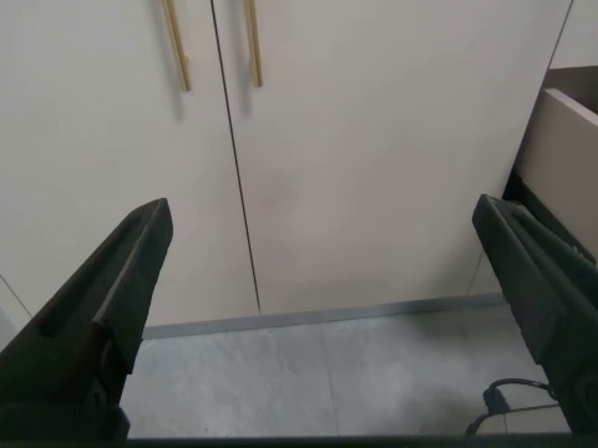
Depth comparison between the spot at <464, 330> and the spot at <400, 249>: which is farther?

The spot at <464, 330>

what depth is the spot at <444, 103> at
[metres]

Approx. 0.529 meters

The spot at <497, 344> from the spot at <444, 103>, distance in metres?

Approx. 0.540 meters

